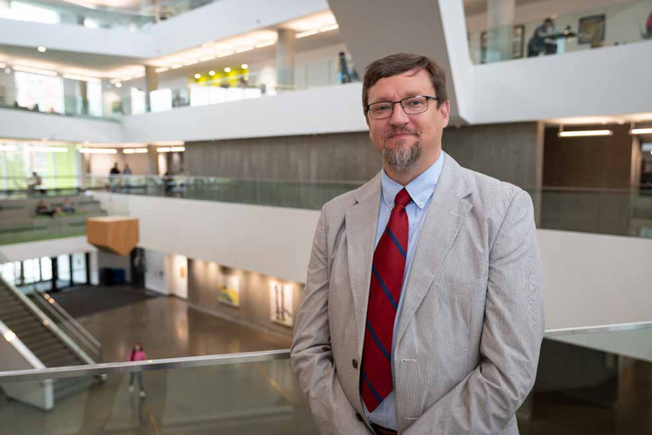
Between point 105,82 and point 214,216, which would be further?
point 105,82

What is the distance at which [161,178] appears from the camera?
17.3 m

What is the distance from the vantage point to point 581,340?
2.90 metres

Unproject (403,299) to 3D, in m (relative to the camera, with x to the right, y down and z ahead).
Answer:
(0.25, 0.26, 1.55)

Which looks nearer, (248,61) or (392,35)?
(392,35)

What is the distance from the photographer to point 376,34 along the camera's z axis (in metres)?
6.61

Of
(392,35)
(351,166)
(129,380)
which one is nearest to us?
(129,380)

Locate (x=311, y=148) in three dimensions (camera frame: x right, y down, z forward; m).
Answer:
(-0.48, -2.32, 16.30)

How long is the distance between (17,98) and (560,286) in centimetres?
2155

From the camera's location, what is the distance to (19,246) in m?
16.6

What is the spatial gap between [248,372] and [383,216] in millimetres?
1451

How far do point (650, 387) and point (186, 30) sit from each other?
20659 millimetres

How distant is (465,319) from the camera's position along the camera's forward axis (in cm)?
148

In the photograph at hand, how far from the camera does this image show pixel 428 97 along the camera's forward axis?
154 centimetres

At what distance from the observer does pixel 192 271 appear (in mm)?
18906

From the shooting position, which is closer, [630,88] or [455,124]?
[630,88]

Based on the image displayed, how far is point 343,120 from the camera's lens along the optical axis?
1432 cm

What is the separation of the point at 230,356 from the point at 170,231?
1547 centimetres

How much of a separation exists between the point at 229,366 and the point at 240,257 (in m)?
12.2

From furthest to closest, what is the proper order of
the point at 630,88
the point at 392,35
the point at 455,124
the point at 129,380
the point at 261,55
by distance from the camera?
the point at 261,55 → the point at 455,124 → the point at 630,88 → the point at 392,35 → the point at 129,380

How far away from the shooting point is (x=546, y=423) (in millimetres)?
2885

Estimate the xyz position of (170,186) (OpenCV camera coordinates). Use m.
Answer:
(-5.46, -1.08, 17.16)

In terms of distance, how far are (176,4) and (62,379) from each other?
856 inches
